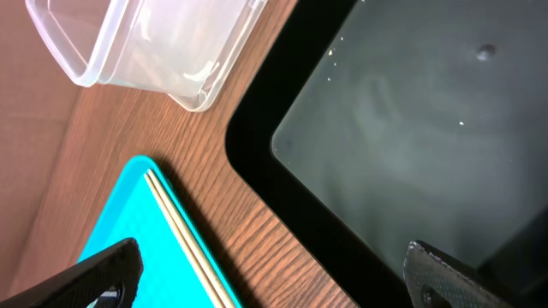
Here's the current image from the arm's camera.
**How far ahead, along the approach direction, is the wooden chopstick at [199, 269] from the gripper fingers?**
10.8cm

**What is the lateral distance, with direction, from the gripper tips to the wooden chopstick at [199, 269]?**
Left by 6.5cm

**Lateral shift needed to align the end effector with the teal tray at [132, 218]?**
Left by 16.6cm

**Robot self-check: advance 11cm in gripper direction; still short of the teal tray?**
Yes

